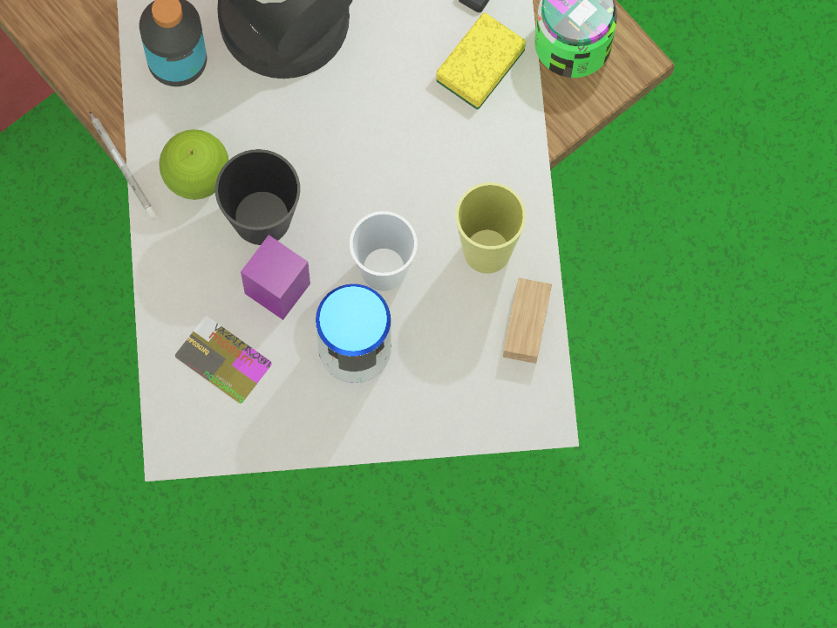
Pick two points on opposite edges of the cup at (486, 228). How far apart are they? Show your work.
Real size ≈ 6.7 cm
Endpoints: (458, 228), (522, 228)
Apparent size = 522 - 458 = 64 px
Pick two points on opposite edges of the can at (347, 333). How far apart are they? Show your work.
Real size ≈ 7.3 cm
Endpoints: (316, 333), (391, 333)
Apparent size = 391 - 316 = 75 px
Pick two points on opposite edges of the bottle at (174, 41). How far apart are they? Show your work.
Real size ≈ 6.1 cm
Endpoints: (144, 47), (203, 36)
Apparent size = √((203 - 144)² + (47 - 36)²) = 60 px
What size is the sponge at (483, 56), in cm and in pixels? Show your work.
Real size ≈ 9.0 cm
Endpoints: (455, 93), (507, 27)
Apparent size = √((507 - 455)² + (93 - 27)²) = 84 px
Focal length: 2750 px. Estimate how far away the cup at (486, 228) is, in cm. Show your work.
Distance from the camera = focal length × real size / apparent size = 2750 × 6.7 / 64 = 287.9 cm
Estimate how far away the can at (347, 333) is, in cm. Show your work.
Distance from the camera = focal length × real size / apparent size = 2750 × 7.3 / 75 = 267.7 cm
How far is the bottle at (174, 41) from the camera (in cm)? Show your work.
Distance from the camera = focal length × real size / apparent size = 2750 × 6.1 / 60 = 279.6 cm
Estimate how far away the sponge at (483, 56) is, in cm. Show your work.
Distance from the camera = focal length × real size / apparent size = 2750 × 9.0 / 84 = 294.6 cm
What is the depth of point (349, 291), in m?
2.708
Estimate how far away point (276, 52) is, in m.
2.792
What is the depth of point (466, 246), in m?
2.749
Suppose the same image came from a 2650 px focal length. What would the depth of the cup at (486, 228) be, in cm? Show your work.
Distance from the camera = focal length × real size / apparent size = 2650 × 6.7 / 64 = 277.4 cm
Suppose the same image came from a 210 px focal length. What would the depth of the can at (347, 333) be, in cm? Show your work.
Distance from the camera = focal length × real size / apparent size = 210 × 7.3 / 75 = 20.4 cm
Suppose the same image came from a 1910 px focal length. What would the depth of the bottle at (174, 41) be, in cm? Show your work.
Distance from the camera = focal length × real size / apparent size = 1910 × 6.1 / 60 = 194.2 cm
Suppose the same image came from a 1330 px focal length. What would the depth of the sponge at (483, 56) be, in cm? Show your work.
Distance from the camera = focal length × real size / apparent size = 1330 × 9.0 / 84 = 142.5 cm
